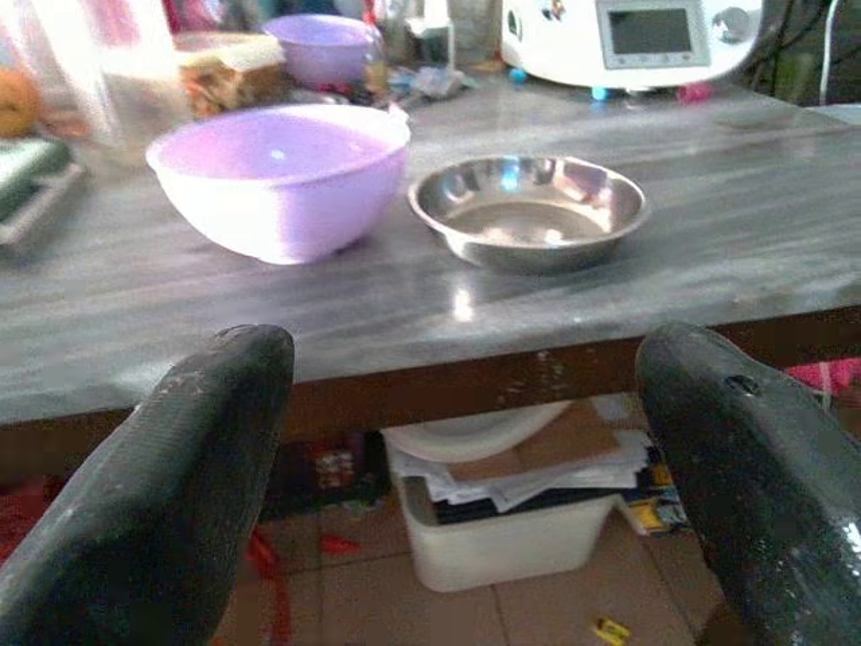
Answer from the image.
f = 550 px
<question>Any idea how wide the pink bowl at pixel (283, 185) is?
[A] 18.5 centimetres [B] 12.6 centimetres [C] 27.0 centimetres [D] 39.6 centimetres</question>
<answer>B</answer>
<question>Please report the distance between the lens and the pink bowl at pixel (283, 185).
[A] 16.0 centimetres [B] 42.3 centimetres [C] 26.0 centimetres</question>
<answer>C</answer>
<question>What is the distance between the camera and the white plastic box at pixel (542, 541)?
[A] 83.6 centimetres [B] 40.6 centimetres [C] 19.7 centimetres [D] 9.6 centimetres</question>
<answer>A</answer>
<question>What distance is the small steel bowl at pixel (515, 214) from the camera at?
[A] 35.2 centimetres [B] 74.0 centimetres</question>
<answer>A</answer>
